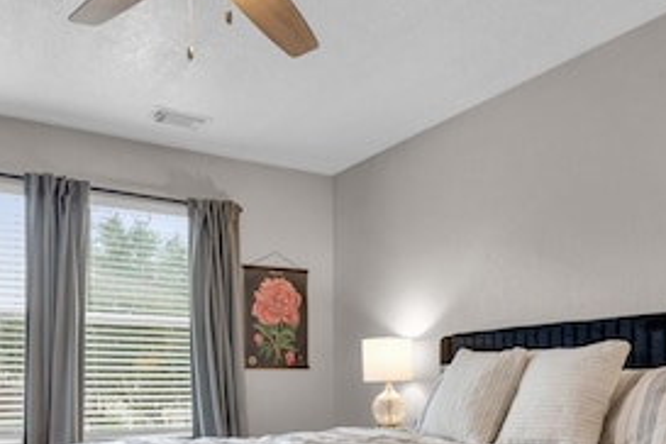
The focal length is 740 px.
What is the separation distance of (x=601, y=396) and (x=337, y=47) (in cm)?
219

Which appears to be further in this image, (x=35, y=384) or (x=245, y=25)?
(x=35, y=384)

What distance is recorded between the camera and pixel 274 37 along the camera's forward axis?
2.92m

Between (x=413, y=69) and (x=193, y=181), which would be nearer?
(x=413, y=69)

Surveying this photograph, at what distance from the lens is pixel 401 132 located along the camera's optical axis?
5287mm

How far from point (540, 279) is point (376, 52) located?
151 cm

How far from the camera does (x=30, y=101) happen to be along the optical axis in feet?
15.6

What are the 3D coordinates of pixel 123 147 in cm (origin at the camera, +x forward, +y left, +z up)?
(541, 145, 49)

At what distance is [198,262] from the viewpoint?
543 cm

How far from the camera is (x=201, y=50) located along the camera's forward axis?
4.01 meters

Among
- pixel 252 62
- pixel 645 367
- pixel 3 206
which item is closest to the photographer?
pixel 645 367

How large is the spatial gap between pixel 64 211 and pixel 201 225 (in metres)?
0.93

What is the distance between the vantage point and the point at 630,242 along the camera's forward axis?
3571mm

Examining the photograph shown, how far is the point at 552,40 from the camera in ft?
12.6

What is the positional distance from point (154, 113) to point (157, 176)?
700mm

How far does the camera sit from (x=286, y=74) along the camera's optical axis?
431 cm

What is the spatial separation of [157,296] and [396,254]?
1.74 meters

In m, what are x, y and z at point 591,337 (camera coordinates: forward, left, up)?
(3.60, -1.30, -0.58)

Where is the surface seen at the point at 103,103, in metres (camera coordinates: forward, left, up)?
(4.77, 1.39, 0.70)

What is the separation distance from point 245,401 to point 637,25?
361 centimetres

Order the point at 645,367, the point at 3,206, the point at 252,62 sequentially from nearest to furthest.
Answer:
the point at 645,367 → the point at 252,62 → the point at 3,206

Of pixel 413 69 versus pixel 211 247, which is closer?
pixel 413 69

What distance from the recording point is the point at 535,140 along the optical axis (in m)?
4.23
